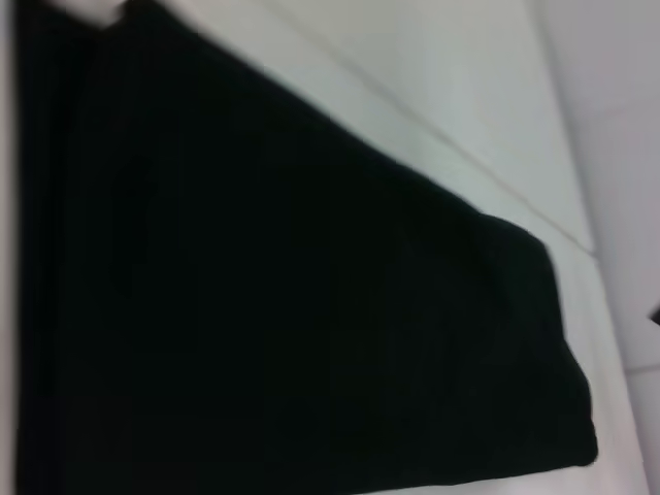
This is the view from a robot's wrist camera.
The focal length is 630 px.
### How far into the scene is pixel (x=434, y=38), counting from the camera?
~58.2 cm

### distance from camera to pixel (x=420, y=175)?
~46.2 cm

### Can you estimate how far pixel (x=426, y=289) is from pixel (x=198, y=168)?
~20.5 cm

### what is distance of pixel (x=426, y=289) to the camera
~42.4 cm

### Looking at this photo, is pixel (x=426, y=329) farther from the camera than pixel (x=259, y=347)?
Yes

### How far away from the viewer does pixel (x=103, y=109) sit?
~24.0 cm

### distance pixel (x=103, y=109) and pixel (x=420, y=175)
~27.0 cm

